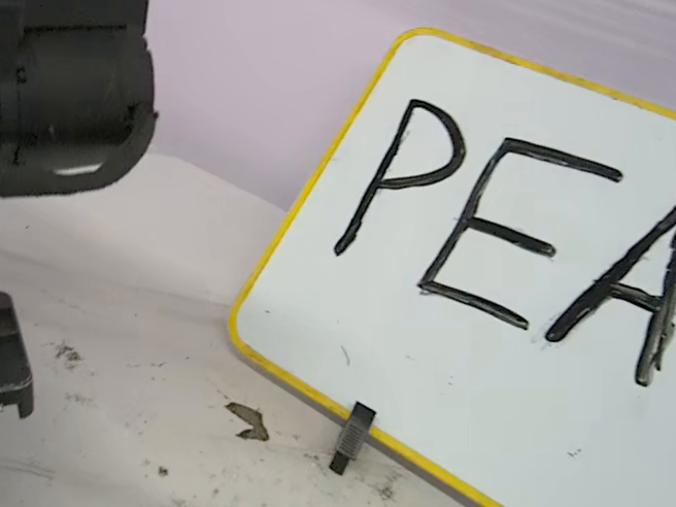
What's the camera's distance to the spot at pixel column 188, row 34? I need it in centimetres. Close to 68.2 centimetres.
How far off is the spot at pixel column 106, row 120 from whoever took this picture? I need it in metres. 0.195 metres.
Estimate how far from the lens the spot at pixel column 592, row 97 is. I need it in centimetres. The spot at pixel column 592, row 97 sits about 53.5 centimetres away.
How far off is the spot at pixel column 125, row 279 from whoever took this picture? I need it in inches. Somewhere near 19.9 inches.
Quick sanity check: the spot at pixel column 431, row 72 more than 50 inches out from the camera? nope
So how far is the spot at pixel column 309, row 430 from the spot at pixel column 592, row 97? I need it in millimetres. It comes to 289 millimetres.
